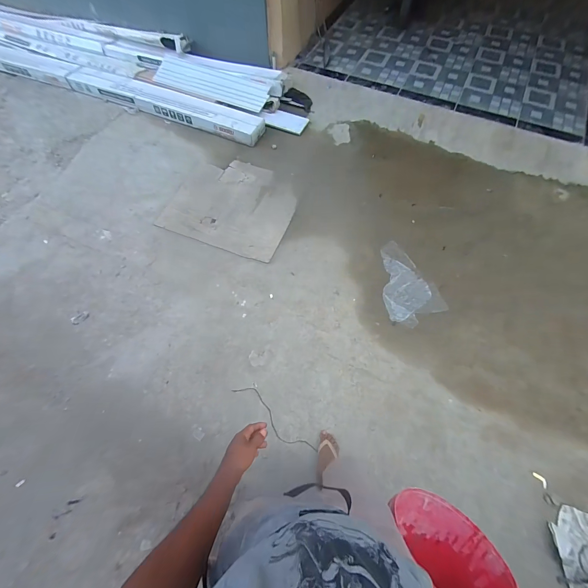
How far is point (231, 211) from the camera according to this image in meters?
2.028

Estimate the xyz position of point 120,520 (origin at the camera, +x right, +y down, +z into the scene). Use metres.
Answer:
(-0.690, 0.901, 1.095)

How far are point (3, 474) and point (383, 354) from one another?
1.790 meters

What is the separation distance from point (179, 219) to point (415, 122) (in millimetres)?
2058

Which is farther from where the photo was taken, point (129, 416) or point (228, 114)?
point (228, 114)

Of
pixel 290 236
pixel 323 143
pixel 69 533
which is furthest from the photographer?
pixel 323 143

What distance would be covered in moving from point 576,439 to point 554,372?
33.3cm

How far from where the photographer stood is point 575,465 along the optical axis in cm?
130.7

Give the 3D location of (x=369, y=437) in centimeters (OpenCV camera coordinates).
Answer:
(37.3, 70.5, 134.9)

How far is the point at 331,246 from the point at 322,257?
0.101 meters

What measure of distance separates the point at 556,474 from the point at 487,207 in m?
1.614

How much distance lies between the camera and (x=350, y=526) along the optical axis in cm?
40.5

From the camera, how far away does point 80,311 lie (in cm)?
160.6

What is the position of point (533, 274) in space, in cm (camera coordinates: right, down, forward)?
(145.2, -11.9, 166.4)

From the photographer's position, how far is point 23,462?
115.1cm

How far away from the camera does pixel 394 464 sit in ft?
4.201

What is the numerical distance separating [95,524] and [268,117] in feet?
9.225

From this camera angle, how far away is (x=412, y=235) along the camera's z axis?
1917mm

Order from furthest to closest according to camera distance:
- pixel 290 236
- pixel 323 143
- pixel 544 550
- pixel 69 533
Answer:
pixel 323 143
pixel 290 236
pixel 544 550
pixel 69 533

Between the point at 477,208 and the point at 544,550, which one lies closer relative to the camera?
the point at 544,550

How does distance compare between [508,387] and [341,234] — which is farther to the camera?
[341,234]

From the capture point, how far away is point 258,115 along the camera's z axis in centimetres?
235.6

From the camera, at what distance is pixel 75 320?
1557mm
